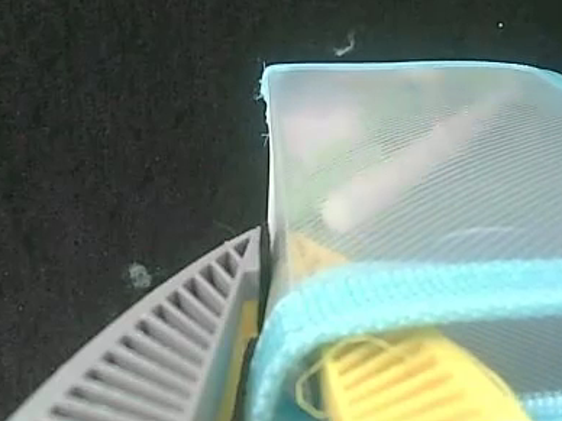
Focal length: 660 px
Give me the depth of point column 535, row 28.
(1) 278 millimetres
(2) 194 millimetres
1
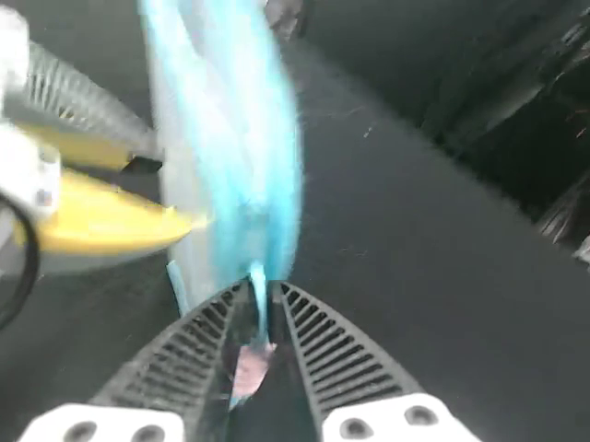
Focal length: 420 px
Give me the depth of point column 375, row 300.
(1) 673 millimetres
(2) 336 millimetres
2
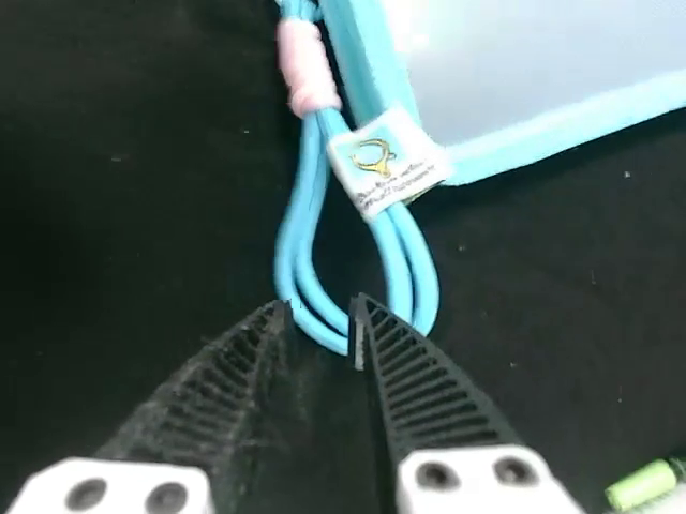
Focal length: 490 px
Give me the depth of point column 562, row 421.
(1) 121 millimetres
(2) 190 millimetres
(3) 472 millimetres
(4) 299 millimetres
2
